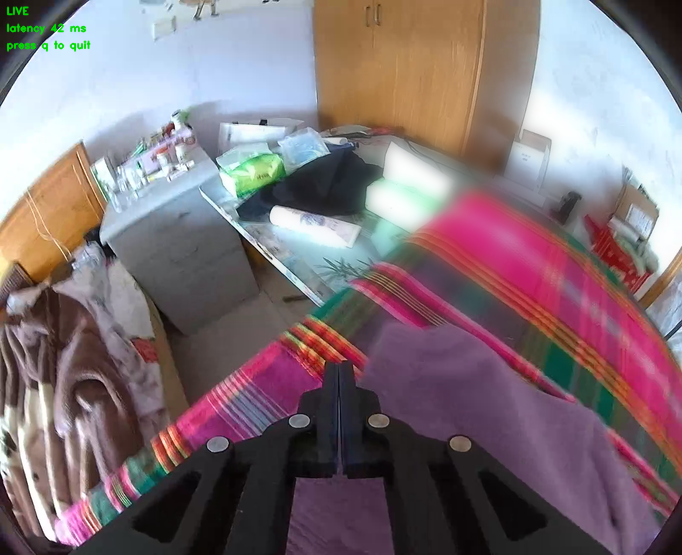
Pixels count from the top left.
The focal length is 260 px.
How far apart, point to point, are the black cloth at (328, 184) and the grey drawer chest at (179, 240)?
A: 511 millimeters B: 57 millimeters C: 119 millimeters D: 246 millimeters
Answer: A
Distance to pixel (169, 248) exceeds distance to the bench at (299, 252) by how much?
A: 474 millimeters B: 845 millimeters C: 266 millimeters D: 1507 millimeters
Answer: C
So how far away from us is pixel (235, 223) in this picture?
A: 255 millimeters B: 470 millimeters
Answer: B
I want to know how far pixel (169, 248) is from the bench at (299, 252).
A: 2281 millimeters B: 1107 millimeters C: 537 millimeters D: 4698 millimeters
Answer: C
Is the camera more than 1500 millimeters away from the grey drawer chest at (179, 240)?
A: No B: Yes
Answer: A
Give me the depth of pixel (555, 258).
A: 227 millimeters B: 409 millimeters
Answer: A
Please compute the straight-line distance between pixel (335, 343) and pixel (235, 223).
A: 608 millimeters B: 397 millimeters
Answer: B
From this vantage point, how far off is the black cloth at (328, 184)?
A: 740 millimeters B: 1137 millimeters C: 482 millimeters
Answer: C
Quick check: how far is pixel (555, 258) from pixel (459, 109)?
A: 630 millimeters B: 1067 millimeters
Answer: A
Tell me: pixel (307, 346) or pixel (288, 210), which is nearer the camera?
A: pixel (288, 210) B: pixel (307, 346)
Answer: B
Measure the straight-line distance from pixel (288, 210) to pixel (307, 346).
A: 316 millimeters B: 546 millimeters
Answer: A
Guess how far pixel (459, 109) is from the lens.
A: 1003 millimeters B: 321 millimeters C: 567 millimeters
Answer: C
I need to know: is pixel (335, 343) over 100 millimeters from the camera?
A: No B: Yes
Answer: B
